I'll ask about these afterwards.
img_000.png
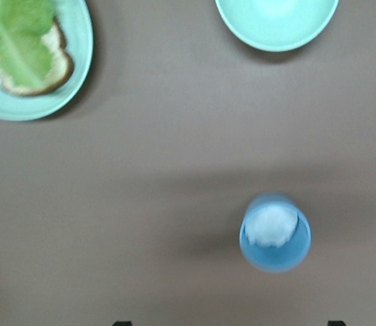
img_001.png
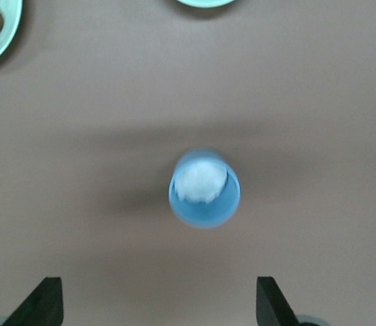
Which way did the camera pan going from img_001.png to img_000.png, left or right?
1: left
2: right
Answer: 1: left
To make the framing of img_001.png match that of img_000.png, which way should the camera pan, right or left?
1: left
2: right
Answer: 1: left
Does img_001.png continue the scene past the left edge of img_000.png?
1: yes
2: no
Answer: 2: no
